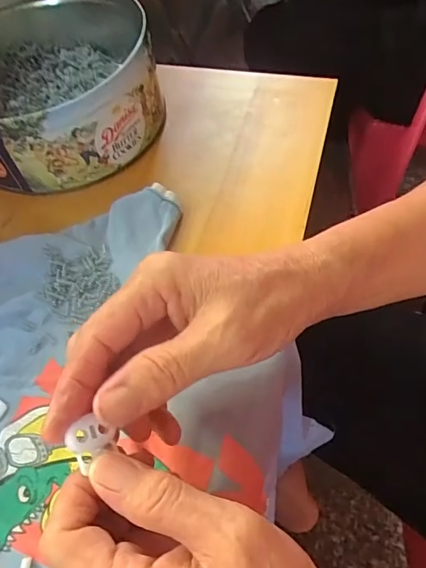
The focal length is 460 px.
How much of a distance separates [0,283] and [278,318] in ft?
0.71

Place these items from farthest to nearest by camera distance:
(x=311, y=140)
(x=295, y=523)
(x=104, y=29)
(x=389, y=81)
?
(x=389, y=81), (x=295, y=523), (x=104, y=29), (x=311, y=140)

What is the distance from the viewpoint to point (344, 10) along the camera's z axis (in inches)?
28.02

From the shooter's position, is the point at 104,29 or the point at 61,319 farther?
the point at 104,29

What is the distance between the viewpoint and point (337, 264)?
23.2cm

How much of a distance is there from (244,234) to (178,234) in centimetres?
5.0

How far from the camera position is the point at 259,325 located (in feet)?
0.66

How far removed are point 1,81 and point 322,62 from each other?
55.6 centimetres

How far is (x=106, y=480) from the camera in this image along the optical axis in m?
0.18

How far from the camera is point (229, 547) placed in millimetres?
165

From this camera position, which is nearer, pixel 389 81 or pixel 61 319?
pixel 61 319

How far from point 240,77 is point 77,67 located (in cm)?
16.1

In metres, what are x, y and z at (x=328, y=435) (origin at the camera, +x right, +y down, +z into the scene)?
(0.097, 0.128, 0.382)

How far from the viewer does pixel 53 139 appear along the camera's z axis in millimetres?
343

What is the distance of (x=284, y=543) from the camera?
7.04 inches

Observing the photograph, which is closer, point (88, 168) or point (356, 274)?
point (356, 274)

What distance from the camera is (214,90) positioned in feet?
1.49

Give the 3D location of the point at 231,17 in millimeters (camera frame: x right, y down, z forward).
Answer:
(42, -610, 1101)

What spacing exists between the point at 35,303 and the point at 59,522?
6.99 inches

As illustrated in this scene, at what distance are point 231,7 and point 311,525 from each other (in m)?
1.07

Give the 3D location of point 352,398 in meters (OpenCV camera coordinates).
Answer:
(0.118, 0.097, 0.386)

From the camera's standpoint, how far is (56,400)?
18.7 centimetres

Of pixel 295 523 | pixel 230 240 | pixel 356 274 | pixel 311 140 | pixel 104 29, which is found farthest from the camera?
pixel 295 523
